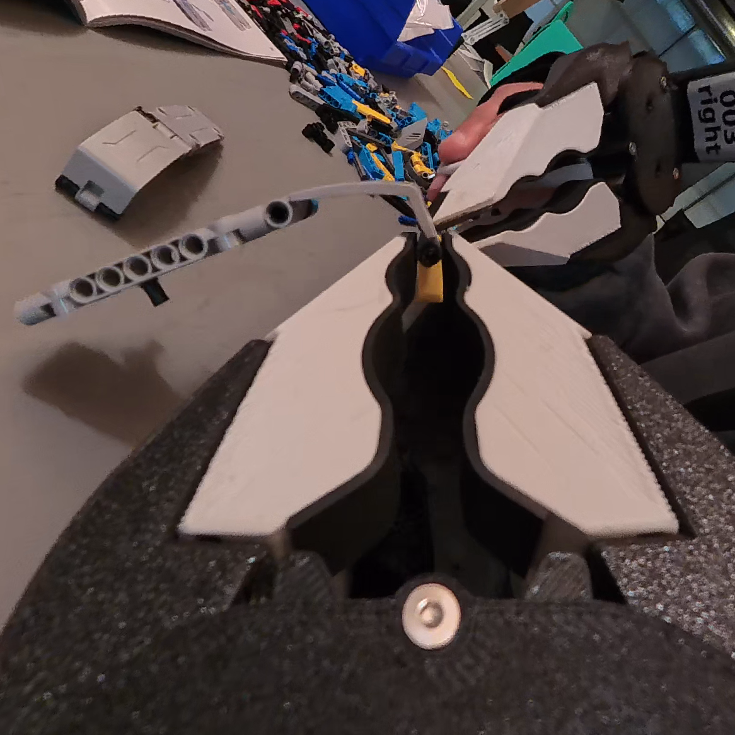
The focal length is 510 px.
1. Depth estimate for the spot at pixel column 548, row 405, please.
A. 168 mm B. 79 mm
B
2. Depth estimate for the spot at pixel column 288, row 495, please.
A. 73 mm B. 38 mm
A
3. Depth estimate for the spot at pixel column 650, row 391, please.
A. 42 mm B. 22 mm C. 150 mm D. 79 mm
D
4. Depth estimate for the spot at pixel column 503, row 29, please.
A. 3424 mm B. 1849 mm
A
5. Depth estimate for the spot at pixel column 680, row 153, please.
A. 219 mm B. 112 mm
A
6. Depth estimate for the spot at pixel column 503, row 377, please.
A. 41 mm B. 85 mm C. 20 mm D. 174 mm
B
